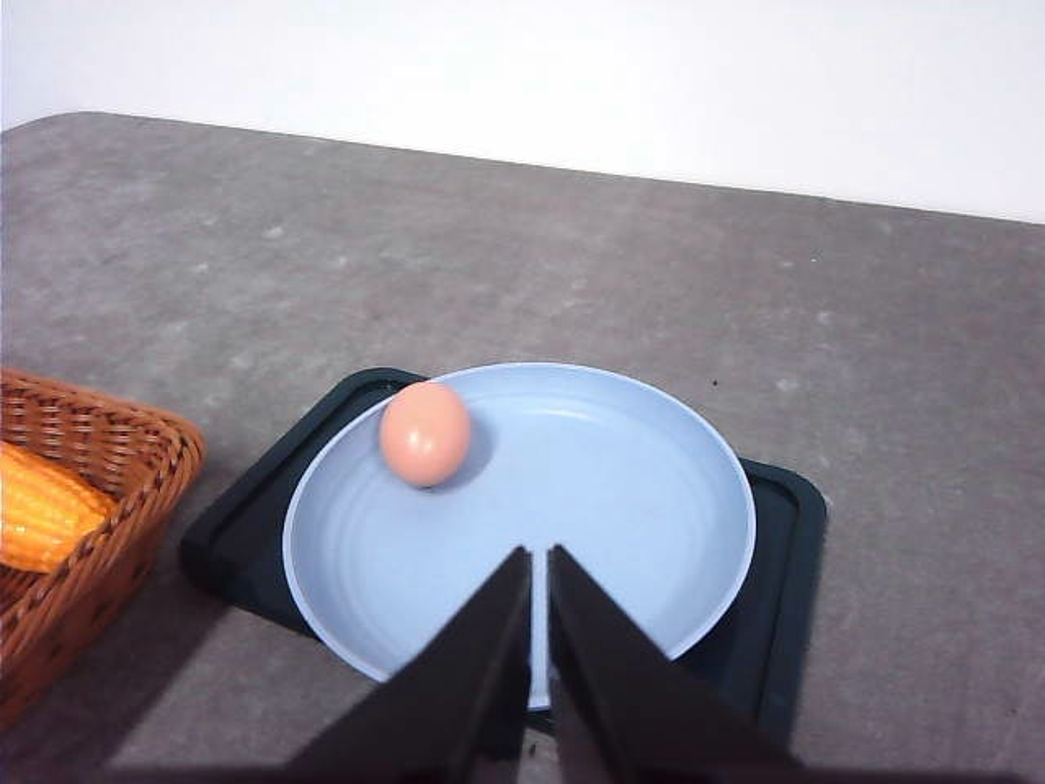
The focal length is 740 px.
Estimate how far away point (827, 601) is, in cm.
31.3
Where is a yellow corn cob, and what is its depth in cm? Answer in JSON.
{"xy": [53, 507], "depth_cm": 29.4}
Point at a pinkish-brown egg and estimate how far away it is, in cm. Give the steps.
Position in the image: (426, 425)
Opposite edges: (425, 383), (425, 485)
Apparent span = 485 - 383 = 102 px
Physical span ≈ 5.0 cm
Depth = focal length · physical span / apparent span = 740 · 5.0 / 102 = 36.3 cm
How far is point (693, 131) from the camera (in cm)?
63.9
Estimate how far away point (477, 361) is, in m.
0.452
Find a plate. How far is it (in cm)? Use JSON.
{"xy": [590, 461], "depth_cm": 36.6}
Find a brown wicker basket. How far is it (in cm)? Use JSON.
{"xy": [139, 453], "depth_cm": 31.9}
